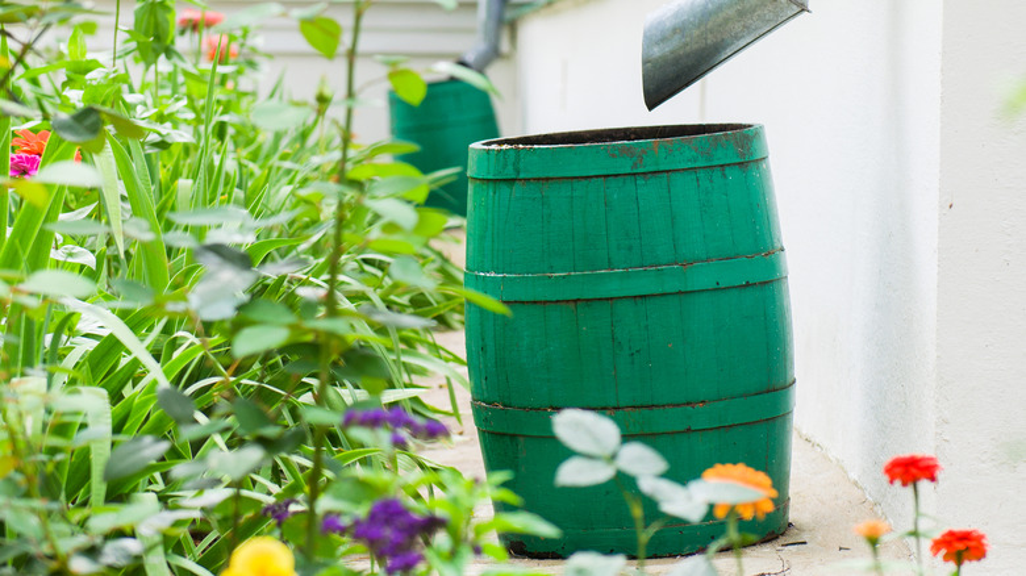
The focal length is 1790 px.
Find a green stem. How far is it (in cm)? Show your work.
Position in the image: (638, 521)
Opposite edges: (618, 475), (643, 572)
Size in the image = √((643 - 618)² + (572 - 475)²) = 100 px
True size ≈ 13.4 cm
Distance from the camera = focal length · true size / size in the image = 1790 · 13.4 / 100 = 239.9 cm
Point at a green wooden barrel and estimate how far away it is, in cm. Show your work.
Position in the image: (628, 314)
Opposite edges: (620, 129), (651, 551)
Size in the image = √((651 - 620)² + (551 - 129)²) = 423 px
True size ≈ 81.3 cm
Distance from the camera = focal length · true size / size in the image = 1790 · 81.3 / 423 = 344.0 cm
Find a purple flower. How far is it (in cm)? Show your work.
Position in the image: (396, 424)
Opposite edges: (342, 417), (447, 433)
Size in the image = √((447 - 342)² + (433 - 417)²) = 106 px
True size ≈ 14.5 cm
Distance from the camera = focal length · true size / size in the image = 1790 · 14.5 / 106 = 244.9 cm
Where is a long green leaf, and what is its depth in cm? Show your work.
Position in the image: (145, 213)
Opposite edges: (112, 137), (163, 289)
Size in the image = √((163 - 112)² + (289 - 137)²) = 160 px
True size ≈ 31.6 cm
Distance from the camera = focal length · true size / size in the image = 1790 · 31.6 / 160 = 353.5 cm
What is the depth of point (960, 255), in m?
3.284
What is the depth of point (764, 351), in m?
3.484
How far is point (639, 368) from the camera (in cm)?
340.9
